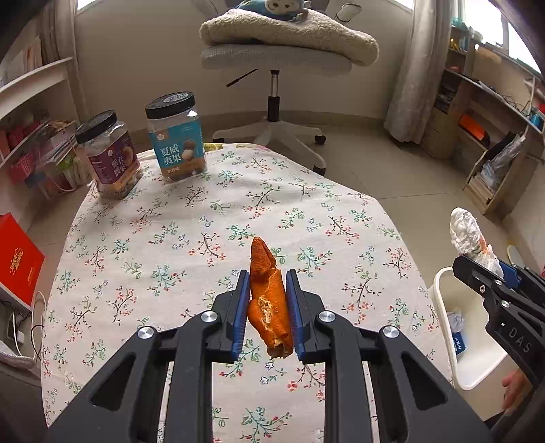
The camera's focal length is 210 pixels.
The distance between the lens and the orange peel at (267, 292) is 10 centimeters.
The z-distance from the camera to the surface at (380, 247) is 29 centimeters.
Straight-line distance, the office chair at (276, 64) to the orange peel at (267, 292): 62 centimeters.
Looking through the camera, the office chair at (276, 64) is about 48 centimeters away.
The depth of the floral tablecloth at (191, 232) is 30 centimeters.
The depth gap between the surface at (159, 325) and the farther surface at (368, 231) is 11 centimeters.
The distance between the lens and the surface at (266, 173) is 40 centimeters.
